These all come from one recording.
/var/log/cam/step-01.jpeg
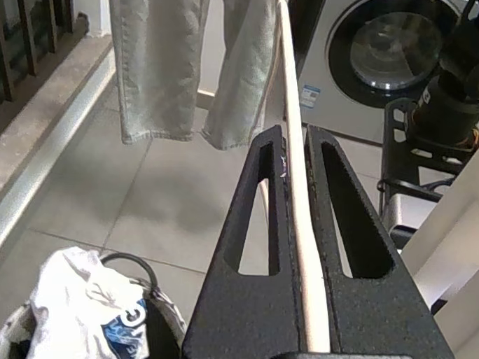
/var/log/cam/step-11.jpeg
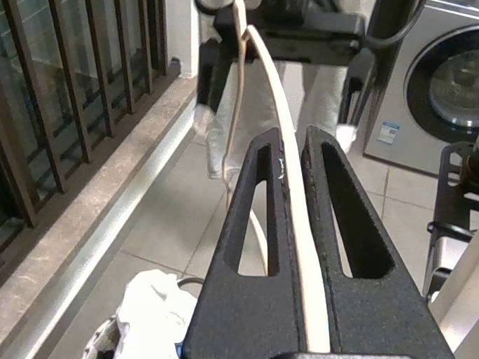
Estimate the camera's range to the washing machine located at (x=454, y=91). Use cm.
161 cm

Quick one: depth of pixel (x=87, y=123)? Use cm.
133 cm

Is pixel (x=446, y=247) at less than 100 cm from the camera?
yes

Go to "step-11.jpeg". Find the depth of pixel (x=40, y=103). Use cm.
107 cm

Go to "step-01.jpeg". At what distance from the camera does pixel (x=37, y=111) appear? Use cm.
132 cm

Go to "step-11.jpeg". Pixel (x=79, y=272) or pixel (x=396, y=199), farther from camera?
pixel (x=396, y=199)

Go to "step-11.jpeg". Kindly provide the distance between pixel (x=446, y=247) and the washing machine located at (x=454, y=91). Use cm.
121 cm

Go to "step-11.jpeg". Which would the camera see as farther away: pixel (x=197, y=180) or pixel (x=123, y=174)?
pixel (x=197, y=180)

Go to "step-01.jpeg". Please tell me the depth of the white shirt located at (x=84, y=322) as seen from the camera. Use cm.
89 cm

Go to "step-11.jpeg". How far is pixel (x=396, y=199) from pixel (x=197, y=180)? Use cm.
78 cm

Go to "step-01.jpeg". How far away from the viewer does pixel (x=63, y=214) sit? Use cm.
142 cm

